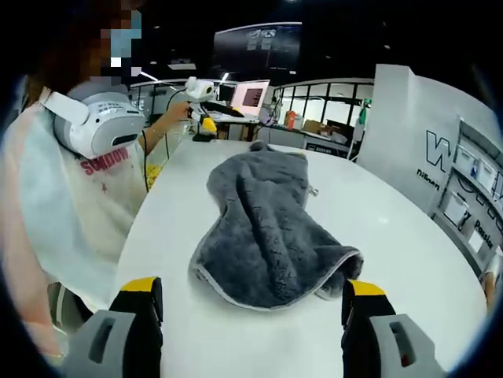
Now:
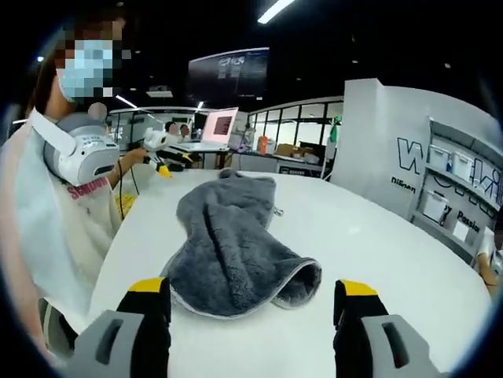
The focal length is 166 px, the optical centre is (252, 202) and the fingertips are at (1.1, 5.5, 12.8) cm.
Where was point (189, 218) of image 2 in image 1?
[224, 193]
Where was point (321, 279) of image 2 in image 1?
[360, 271]
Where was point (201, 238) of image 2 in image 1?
[239, 216]
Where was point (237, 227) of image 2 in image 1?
[276, 205]
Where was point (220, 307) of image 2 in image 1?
[261, 297]
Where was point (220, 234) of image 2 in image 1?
[260, 212]
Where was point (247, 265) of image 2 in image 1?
[289, 250]
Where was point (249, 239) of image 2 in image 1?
[290, 219]
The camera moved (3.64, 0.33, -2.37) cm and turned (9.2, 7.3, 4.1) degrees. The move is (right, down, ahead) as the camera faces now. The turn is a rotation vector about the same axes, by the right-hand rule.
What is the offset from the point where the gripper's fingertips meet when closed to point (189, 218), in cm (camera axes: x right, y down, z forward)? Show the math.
Same point in image 1: (224, 193)
Lens distortion: too large to triangulate
Depth: about 33.7 cm
Right of the camera: about -13.4 cm
Down from the camera: about 3.5 cm
Offset = (right, down, depth) - fingertips = (-13.4, 3.5, 33.7) - (1.1, 5.5, 12.8) = (-14.5, -2.0, 20.9) cm
Between the fingers? no
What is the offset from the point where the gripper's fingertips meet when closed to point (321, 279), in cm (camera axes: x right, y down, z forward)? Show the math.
Same point in image 1: (360, 271)
Lens distortion: too large to triangulate
Depth: about 20.2 cm
Right of the camera: about 9.8 cm
Down from the camera: about 11.0 cm
Offset = (right, down, depth) - fingertips = (9.8, 11.0, 20.2) - (1.1, 5.5, 12.8) = (8.7, 5.5, 7.4) cm
Between the fingers? no
